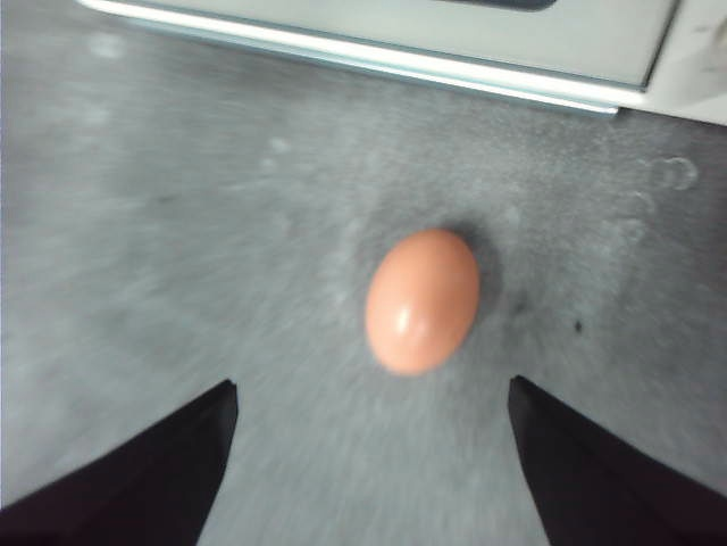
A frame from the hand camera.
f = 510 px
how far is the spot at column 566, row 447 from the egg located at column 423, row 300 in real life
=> ~104 mm
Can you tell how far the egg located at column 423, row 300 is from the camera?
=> ~192 mm
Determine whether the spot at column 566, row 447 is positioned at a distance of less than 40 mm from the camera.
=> nope
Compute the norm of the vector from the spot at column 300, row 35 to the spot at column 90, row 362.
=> ~196 mm
